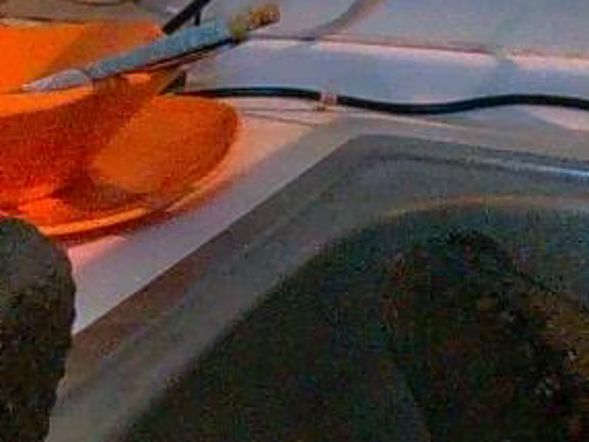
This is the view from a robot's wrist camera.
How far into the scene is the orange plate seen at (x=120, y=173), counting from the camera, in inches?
13.8 inches
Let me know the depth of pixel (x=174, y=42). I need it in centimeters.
25.6 centimeters
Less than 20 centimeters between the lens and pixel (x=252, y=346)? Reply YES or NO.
NO
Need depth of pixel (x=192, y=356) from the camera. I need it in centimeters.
24.0 centimeters
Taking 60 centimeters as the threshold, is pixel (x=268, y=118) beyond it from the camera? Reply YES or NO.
NO
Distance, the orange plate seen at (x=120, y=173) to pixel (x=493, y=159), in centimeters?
16.9 centimeters
